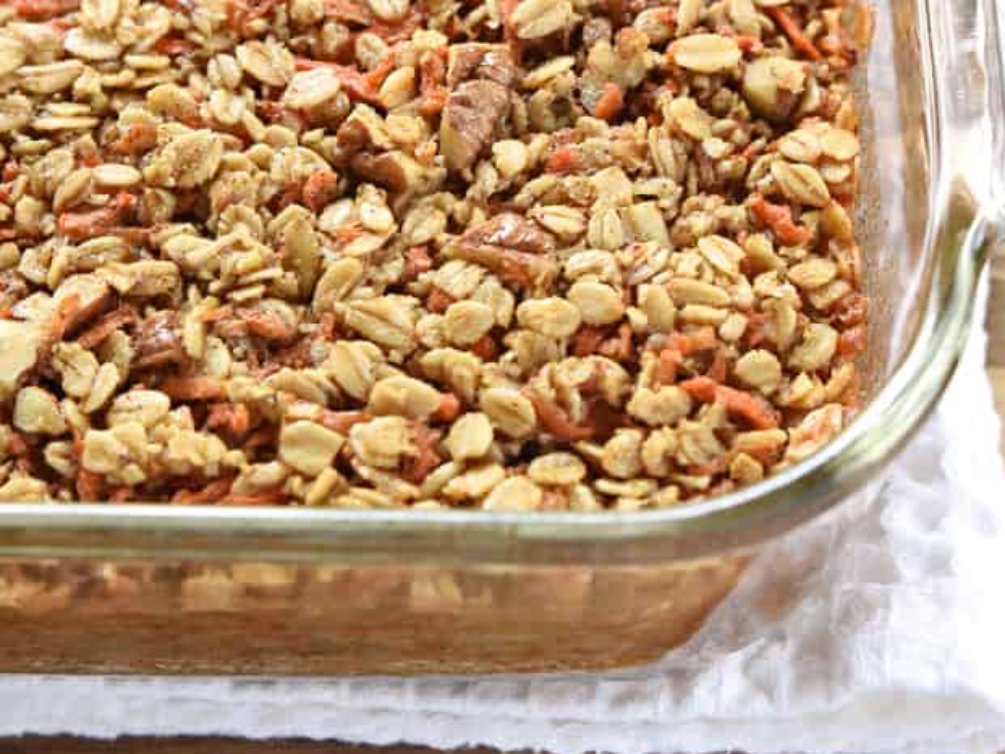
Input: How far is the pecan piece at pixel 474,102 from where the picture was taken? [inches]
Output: approximately 17.9 in
